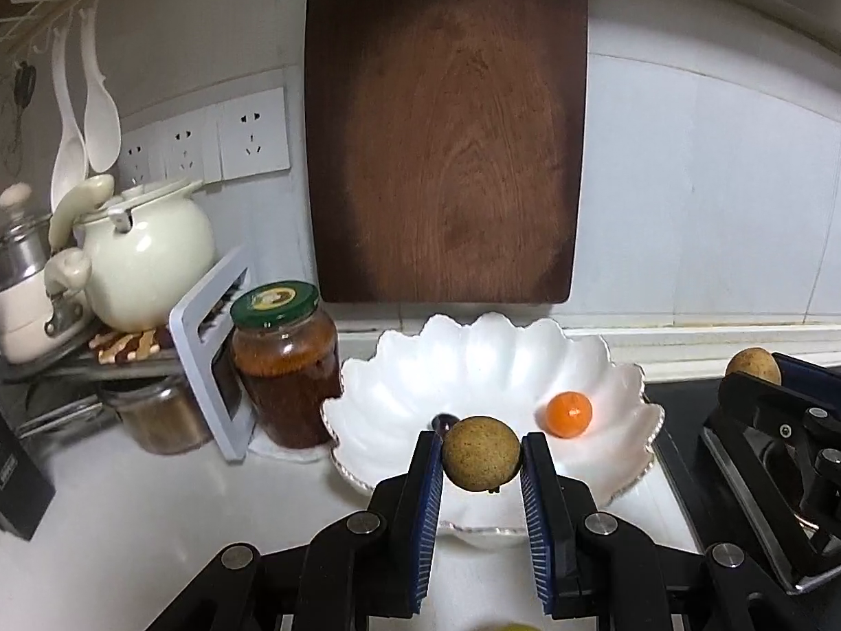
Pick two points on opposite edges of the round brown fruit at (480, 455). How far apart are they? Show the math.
Physical size ≈ 2.1 cm
Opposite edges: (480, 416), (480, 491)
Apparent size = 491 - 416 = 75 px
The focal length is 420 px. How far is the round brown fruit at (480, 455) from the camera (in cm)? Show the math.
Depth = focal length · physical size / apparent size = 420 · 2.1 / 75 = 11.8 cm
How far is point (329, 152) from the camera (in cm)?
36.0
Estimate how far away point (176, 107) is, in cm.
33.3
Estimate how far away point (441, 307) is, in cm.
47.9
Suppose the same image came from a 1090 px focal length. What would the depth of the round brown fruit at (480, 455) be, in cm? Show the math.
Depth = focal length · physical size / apparent size = 1090 · 2.1 / 75 = 30.5 cm
